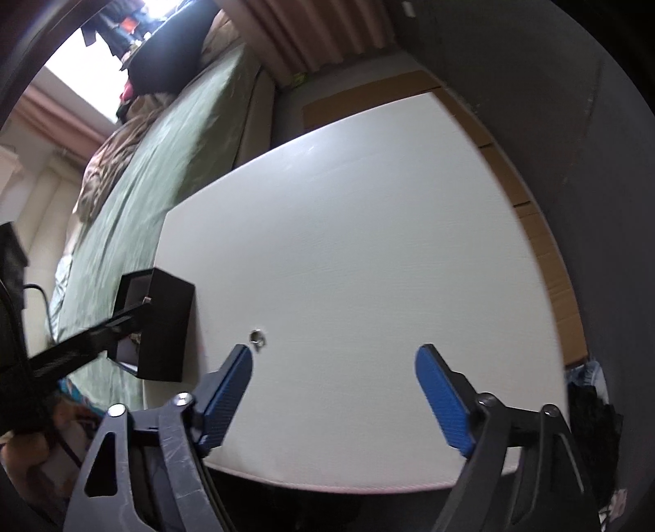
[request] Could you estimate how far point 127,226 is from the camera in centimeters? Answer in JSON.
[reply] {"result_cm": 45.0}
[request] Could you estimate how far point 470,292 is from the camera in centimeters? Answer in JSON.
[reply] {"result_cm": 14.7}
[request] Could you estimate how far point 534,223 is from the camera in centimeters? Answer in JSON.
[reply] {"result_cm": 50.6}
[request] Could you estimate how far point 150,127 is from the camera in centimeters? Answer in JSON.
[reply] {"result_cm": 95.2}
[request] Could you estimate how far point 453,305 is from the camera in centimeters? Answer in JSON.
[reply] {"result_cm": 14.9}
